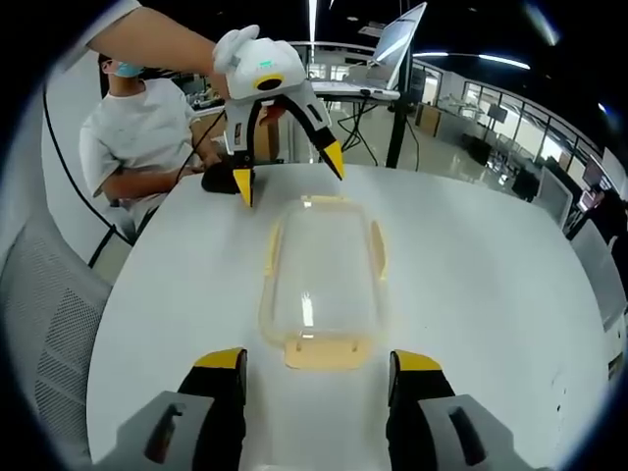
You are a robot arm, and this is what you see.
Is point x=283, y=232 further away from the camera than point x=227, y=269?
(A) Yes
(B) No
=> (A)
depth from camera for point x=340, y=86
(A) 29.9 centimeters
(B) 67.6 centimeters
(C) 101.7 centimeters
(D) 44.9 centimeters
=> (A)
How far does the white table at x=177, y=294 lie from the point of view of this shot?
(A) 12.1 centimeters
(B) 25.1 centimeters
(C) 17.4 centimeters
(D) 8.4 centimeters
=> (C)
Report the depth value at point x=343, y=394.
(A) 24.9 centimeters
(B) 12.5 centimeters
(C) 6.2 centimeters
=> (B)
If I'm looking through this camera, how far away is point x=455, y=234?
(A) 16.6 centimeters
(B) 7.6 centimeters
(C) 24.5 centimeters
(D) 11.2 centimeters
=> (C)
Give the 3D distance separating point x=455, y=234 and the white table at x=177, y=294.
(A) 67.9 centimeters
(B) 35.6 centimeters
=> (B)
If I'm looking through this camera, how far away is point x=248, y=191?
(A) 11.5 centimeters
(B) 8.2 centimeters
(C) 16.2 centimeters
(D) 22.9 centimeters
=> (D)
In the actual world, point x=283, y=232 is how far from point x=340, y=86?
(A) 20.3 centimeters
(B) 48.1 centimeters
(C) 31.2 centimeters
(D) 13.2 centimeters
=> (C)
